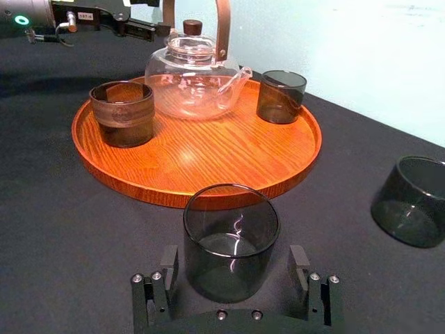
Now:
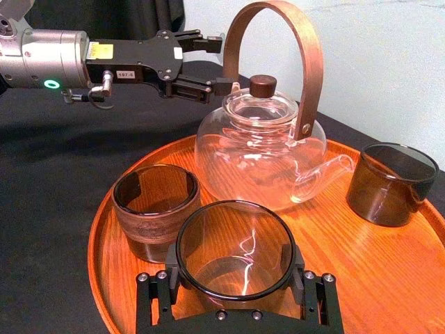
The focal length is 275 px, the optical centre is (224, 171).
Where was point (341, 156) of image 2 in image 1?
[244, 69]
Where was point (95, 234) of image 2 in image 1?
[76, 131]
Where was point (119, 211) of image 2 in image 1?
[98, 104]
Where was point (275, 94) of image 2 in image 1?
[202, 36]
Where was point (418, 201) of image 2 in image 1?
[297, 107]
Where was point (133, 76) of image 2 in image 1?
[91, 18]
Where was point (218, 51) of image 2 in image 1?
[157, 5]
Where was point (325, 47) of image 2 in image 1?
[242, 11]
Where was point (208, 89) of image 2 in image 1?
[153, 29]
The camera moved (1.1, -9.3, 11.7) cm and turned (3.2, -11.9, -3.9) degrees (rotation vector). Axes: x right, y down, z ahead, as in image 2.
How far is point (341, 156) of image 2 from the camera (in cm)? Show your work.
In image 1: (244, 69)
Lens distortion: small
Corrected for the turn = (244, 69) rotated by (-3.2, 11.9, 3.9) degrees = (309, 86)
Shift in y = 86 - 156 = -70 px
Pixels from centre = 86 - 171 = -85 px
Depth = (focal length * move down - pixels from centre * move ahead) / shift = (275 * (-9.3) - (-85) * 11.7) / (-70) = (-2557.5 - (-994.5)) / (-70) = -1563 / (-70) = 22.3 cm
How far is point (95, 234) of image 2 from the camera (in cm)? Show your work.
In image 1: (76, 131)
Lens distortion: small
Corrected for the turn = (76, 131) rotated by (-3.2, 11.9, 3.9) degrees = (146, 142)
Shift in y = 142 - 234 = -92 px
Pixels from centre = 142 - 171 = -29 px
Depth = (focal length * move down - pixels from centre * move ahead) / shift = (275 * (-9.3) - (-29) * 11.7) / (-92) = (-2557.5 - (-339.3)) / (-92) = -2218.2 / (-92) = 24.1 cm
